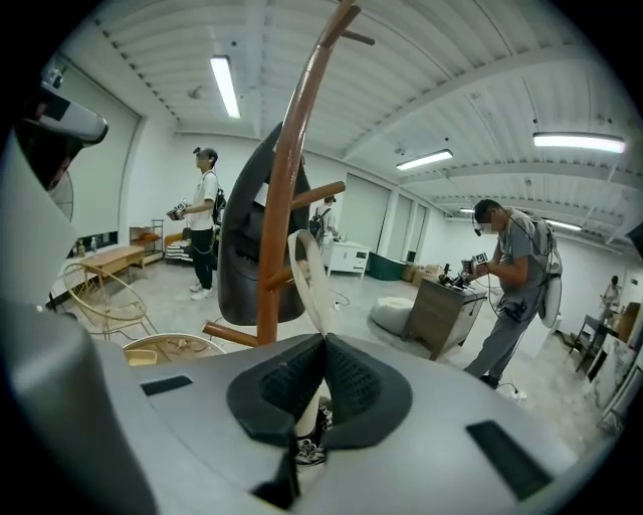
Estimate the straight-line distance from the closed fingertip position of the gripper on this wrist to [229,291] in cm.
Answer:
16.7

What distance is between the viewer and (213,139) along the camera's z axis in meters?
2.629

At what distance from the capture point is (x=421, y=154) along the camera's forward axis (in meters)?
2.676

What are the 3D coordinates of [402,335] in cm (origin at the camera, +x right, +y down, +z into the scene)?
(97.8, 94.8, 170.2)

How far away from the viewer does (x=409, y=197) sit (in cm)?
483.1

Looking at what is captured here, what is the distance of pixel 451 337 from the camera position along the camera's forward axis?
116.7 centimetres

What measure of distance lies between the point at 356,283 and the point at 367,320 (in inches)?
66.65

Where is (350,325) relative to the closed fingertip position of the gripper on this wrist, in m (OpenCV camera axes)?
(0.344, 0.821, 1.849)

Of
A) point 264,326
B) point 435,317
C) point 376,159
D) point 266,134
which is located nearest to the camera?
point 264,326

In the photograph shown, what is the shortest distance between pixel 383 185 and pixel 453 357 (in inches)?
187.45

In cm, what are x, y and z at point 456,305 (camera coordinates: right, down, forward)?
(118.2, 40.1, 109.3)

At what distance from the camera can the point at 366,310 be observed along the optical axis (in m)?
2.451

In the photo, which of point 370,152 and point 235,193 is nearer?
point 235,193

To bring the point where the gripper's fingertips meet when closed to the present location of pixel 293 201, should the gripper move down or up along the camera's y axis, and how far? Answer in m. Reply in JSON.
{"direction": "up", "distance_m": 0.138}

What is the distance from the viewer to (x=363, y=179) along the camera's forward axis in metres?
4.237

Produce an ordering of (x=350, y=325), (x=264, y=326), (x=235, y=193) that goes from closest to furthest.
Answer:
1. (x=235, y=193)
2. (x=264, y=326)
3. (x=350, y=325)

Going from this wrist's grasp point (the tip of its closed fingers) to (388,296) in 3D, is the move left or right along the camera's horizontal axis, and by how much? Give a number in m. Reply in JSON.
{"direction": "right", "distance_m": 1.424}

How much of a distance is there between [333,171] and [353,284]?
3.055 metres

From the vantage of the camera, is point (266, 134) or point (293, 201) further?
point (266, 134)

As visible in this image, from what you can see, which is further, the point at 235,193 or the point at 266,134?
the point at 266,134

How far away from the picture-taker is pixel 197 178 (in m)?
2.780

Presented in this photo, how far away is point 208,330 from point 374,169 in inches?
195.17

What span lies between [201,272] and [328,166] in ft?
12.414

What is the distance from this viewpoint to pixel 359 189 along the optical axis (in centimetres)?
429.6

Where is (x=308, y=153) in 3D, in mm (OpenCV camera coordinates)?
(-419, -2780, 3472)

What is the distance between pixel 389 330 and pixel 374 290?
5.392 ft

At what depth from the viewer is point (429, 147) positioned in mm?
2336
